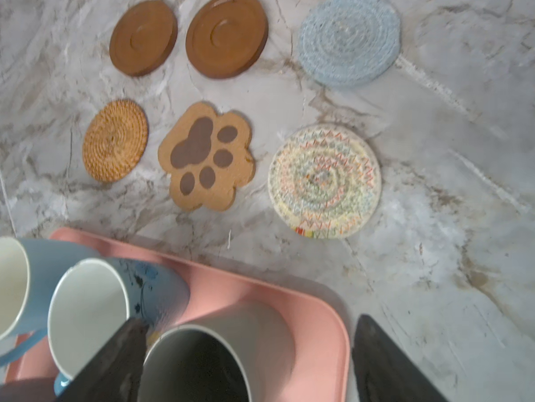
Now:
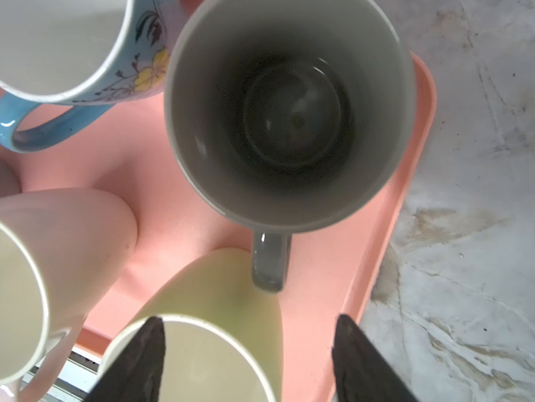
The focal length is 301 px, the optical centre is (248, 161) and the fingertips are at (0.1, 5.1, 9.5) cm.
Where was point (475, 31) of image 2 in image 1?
[372, 279]
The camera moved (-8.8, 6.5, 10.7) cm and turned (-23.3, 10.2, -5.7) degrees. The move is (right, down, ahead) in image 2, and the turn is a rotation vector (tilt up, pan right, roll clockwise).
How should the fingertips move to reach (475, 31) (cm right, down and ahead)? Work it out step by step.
In image 1: (372, 279)
Lens distortion: small
Without the rotation = (372, 279) rotated by (23.3, -10.2, 5.7) degrees = (301, 156)
Parallax in x = 301 - 475 = -174 px
Pixels from centre = 301 - 248 = 53 px
Depth = (focal length × move right - pixels from centre × move ahead) / parallax = (301 × (-8.8) - 53 × 10.7) / (-174) = (-2648.8 - 567.1) / (-174) = -3215.9 / (-174) = 18.5 cm
Right of the camera ≈ 14.0 cm
Down from the camera ≈ -7.4 cm
From the fingertips = (right, down, depth) - fingertips = (14.0, -7.4, 18.5) - (0.1, 5.1, 9.5) = (13.9, -12.5, 9.0) cm
Would closing now pinch that exact spot? no
